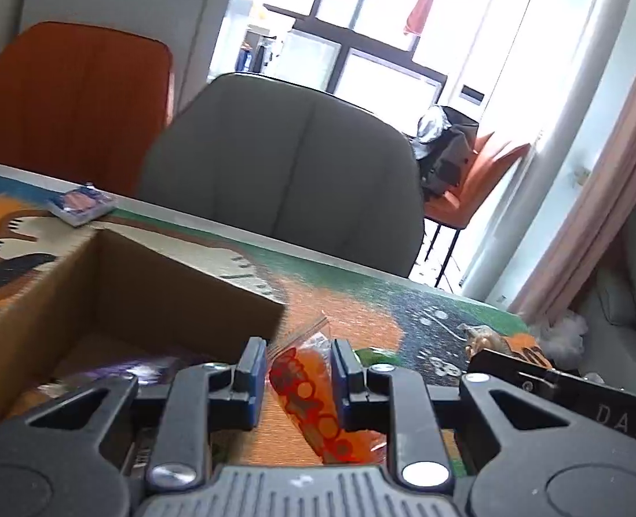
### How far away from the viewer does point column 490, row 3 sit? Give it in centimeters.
253.2 cm

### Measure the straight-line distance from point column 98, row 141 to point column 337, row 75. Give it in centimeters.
256.1 cm

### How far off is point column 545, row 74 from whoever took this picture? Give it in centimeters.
175.3 cm

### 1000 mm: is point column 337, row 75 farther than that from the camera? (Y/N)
Y

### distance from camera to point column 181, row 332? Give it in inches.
12.2 in

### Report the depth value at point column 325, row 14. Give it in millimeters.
2779 mm

